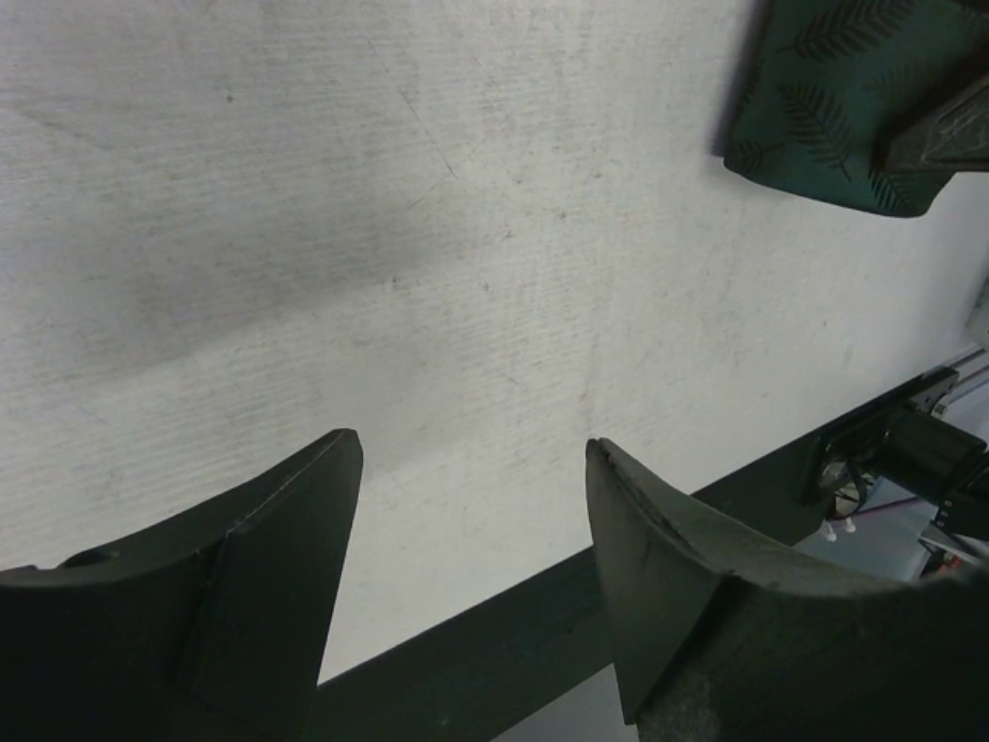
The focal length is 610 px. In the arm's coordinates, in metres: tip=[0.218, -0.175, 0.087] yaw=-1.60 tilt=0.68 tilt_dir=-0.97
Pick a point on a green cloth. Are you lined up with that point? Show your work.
Green cloth: at (842, 68)
Going straight down, the gripper lands at: (358, 337)
Gap right in the image ≈ 0.182 m
Gap up in the image ≈ 0.078 m
Image right, in the arm's axes = (cos(yaw), sin(yaw)) = (cos(-1.60), sin(-1.60)) = (-0.029, -1.000)
Image up, in the arm's axes = (-sin(yaw), cos(yaw)) = (1.000, -0.029)
Move = gap right × image right + gap up × image up = 0.182 × (-0.029, -1.000) + 0.078 × (1.000, -0.029) = (0.073, -0.184) m
New position = tip + move = (0.218, -0.175) + (0.073, -0.184) = (0.291, -0.359) m
Distance to move = √(0.073² + (-0.184)²) = 0.198 m
Lined up (within 0.02 m)? 0.198 ≥ 0.02, so no
